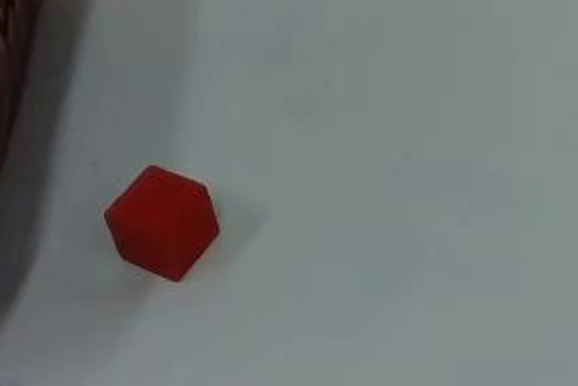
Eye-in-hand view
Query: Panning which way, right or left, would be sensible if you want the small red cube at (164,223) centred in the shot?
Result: left
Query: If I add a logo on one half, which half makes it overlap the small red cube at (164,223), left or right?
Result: left
